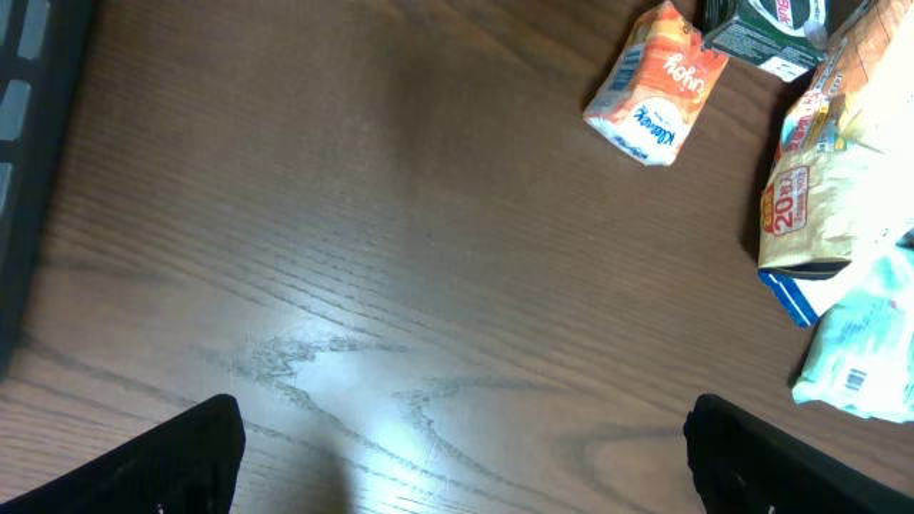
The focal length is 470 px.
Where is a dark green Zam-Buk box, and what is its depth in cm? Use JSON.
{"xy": [763, 30], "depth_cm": 23.6}
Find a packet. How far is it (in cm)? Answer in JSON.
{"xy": [646, 106], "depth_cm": 24.4}
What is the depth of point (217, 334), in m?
0.27
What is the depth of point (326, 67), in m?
0.26
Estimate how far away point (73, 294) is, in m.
0.26
